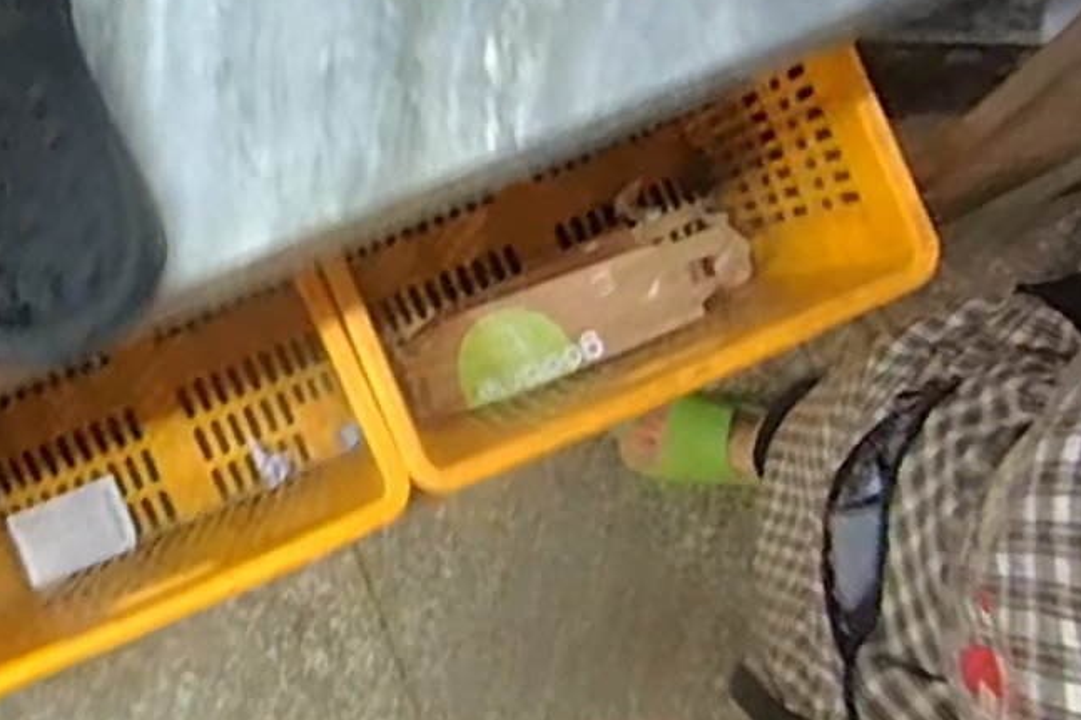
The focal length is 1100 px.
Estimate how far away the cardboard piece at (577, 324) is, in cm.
116.9
